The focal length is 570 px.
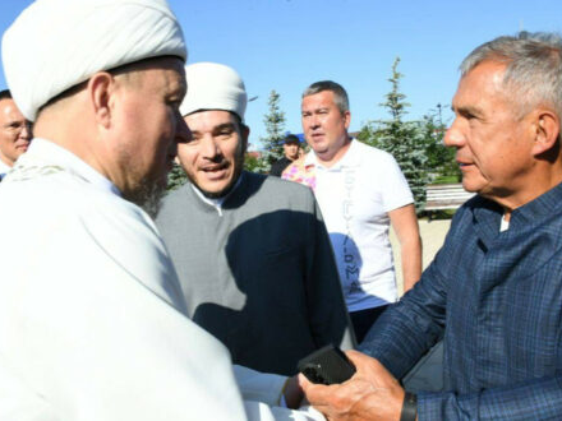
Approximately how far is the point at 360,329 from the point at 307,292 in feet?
3.82

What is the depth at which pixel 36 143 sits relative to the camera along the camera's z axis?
4.74 feet

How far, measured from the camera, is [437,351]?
6.13 meters

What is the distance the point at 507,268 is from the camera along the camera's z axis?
1.84 m

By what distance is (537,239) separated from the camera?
1.79 metres

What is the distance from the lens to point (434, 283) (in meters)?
2.34

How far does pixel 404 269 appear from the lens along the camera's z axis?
427 centimetres

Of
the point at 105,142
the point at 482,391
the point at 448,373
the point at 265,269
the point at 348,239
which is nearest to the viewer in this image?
the point at 105,142

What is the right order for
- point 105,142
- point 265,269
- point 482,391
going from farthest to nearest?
point 265,269 → point 482,391 → point 105,142

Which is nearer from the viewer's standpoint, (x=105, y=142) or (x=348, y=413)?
(x=105, y=142)

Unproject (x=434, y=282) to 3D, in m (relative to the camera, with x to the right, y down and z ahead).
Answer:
(0.63, 0.30, 2.34)

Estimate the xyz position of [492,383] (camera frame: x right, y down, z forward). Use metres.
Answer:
(0.70, 0.57, 1.90)

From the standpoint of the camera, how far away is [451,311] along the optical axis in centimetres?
213

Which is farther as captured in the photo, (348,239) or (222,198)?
(348,239)

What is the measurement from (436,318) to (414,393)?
59 cm

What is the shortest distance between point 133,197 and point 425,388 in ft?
14.3

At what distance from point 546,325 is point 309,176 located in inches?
118

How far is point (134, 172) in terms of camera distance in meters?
1.48

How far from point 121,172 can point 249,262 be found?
4.47 feet

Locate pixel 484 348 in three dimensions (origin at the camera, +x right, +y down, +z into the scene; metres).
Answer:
(0.68, 0.46, 1.91)

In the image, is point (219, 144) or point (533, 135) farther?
point (219, 144)

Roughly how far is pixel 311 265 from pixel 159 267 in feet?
5.66

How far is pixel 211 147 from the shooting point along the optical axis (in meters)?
2.82
